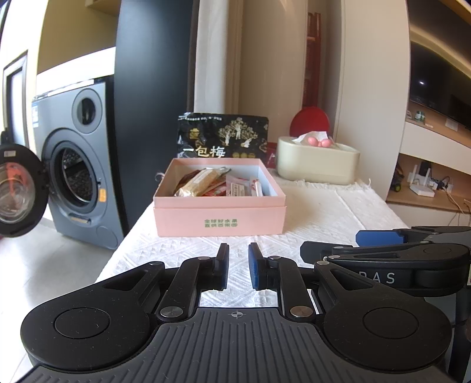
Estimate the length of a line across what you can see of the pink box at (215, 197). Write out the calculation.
Actual size ~ 19.1 cm
Endpoints: (153, 197), (285, 197)
Size in the image = 285 - 153 = 132 px
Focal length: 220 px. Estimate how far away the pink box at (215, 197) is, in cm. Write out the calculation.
Depth = focal length * actual size / size in the image = 220 * 19.1 / 132 = 31.8 cm
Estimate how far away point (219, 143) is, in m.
0.559
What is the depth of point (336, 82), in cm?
96.8
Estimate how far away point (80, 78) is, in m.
0.669
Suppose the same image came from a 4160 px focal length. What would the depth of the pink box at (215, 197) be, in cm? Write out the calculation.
Depth = focal length * actual size / size in the image = 4160 * 19.1 / 132 = 601.9 cm
